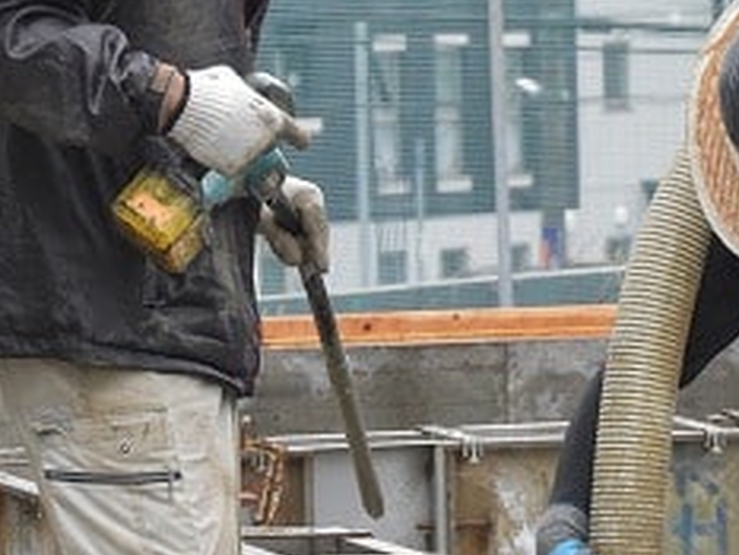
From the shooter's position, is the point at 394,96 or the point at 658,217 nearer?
the point at 658,217

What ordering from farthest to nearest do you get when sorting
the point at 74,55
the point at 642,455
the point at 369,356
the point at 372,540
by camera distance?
1. the point at 369,356
2. the point at 372,540
3. the point at 642,455
4. the point at 74,55

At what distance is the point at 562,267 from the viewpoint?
1148 inches

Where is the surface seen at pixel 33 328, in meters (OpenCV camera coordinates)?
(-0.54, 0.08, 11.60)

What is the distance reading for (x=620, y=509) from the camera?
535 inches

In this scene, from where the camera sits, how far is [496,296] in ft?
94.0

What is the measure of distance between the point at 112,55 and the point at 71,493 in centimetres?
100

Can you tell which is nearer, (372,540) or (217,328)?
(217,328)

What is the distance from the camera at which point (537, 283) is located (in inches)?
1142

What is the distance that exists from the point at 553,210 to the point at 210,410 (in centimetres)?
1754

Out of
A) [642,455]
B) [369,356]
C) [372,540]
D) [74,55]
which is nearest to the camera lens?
[74,55]

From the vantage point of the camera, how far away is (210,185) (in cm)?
1173

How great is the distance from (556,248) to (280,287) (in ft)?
4.46

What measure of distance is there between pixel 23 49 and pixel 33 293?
715mm

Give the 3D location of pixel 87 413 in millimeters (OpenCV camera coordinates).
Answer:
(-461, 223, 11702)

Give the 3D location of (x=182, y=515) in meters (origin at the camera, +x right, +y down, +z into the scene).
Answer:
(-0.31, 0.39, 11.75)

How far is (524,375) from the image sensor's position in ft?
84.4

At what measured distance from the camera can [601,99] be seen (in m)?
29.8

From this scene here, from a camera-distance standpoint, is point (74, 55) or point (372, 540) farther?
point (372, 540)

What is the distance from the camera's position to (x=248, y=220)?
479 inches

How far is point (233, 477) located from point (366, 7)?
56.5ft

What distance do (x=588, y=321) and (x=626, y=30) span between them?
377cm

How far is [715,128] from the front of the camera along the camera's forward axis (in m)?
14.0
